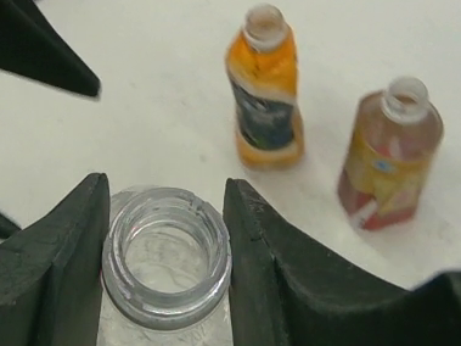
Question: what depth is the orange bottle @ (260, 57) at
Answer in cm.
Answer: 39.3

Question: Tell me how wide the orange bottle @ (260, 57) is. Answer in cm.
Answer: 5.2

